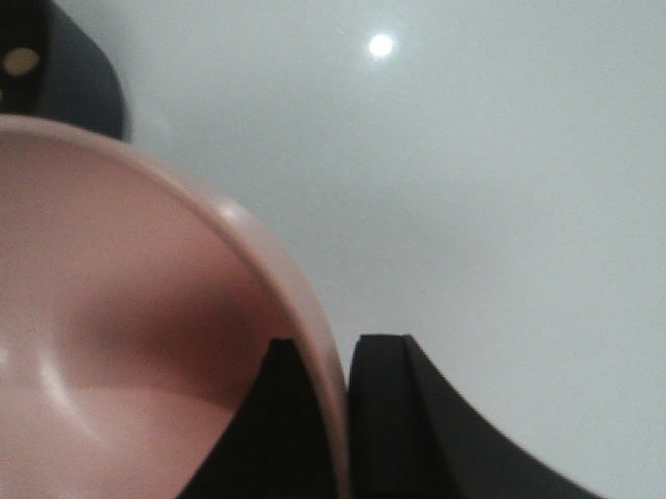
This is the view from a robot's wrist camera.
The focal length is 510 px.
Which of the surface at (614,112) and the surface at (147,408) is at the front, depth-wise? Answer in a sentence.
Answer: I'd say the surface at (147,408).
For this image, determine the depth of the surface at (638,122). Tell me briefly.
Answer: 11.5 in.
Distance of the surface at (59,325) from the lens? Tell me briefly.
Answer: 5.9 in from the camera.
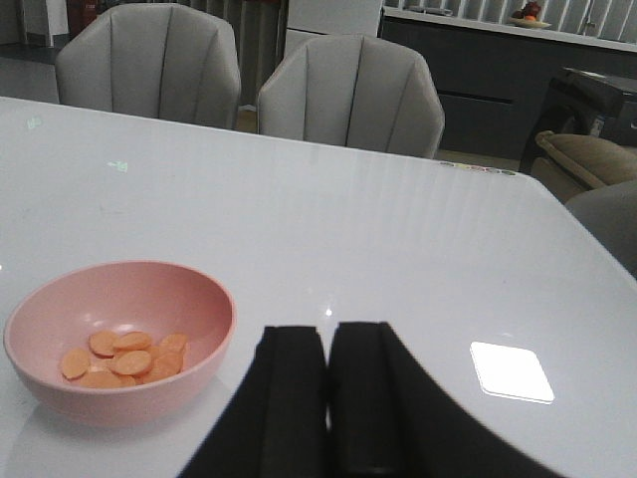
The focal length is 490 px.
Which of the surface at (602,147) and the surface at (198,175) is at the front, depth-wise? Answer in a sentence.
Answer: I'd say the surface at (198,175).
For this image, determine the depth of the surface at (51,276). Tell me briefly.
Answer: 17.4 in.
Distance of the surface at (145,55) from the lens? Tell me briefly.
Answer: 53.4 in from the camera.
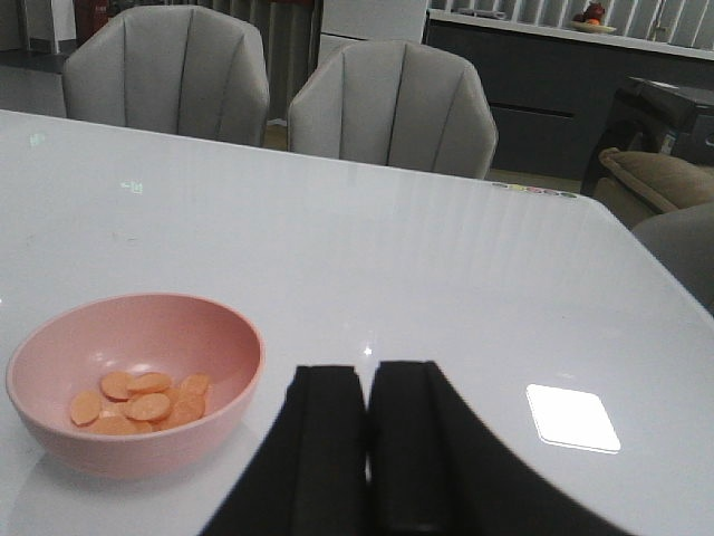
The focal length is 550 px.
Which of the surface at (440,125) and the surface at (238,247) is at the front, depth-wise? Answer in a sentence.
Answer: I'd say the surface at (238,247).
For this image, determine the depth of the surface at (339,294). Tell me briefly.
Answer: 20.6 in.
Distance of the surface at (440,135) from the lens? Tell me briefly.
Answer: 51.2 in from the camera.
